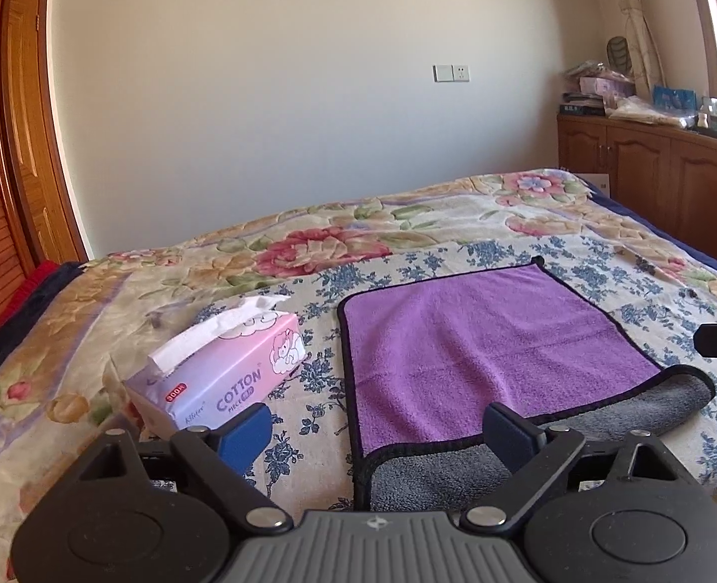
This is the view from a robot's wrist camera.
Which is more close to camera, the pink tissue box at (225, 375) or the floral bedspread at (325, 245)?
=> The pink tissue box
What's the as-the-crow-flies distance from the floral bedspread at (325, 245) to the purple towel at (481, 345), in centimeters?
=> Roughly 46.0 cm
Figure out whether the purple towel at (481, 345) or the spot at (489, 310) is nearer the camera.
=> The purple towel at (481, 345)
depth check: the spot at (101, 131) vs the spot at (60, 271), which is farther
=> The spot at (101, 131)
What's the camera's distance to the spot at (351, 45), in centimeters?
=> Roughly 133.8 cm
camera-to-spot at (300, 165) minus camera-to-spot at (642, 453), in centimeters?
=> Roughly 146.4 cm
Give an estimate of the distance between the pink tissue box at (225, 375) and the spot at (411, 441). (in centimeters)
=> Roughly 14.4 cm
depth from camera for the spot at (411, 441)
(in centimeters)
=> Roughly 23.5 cm
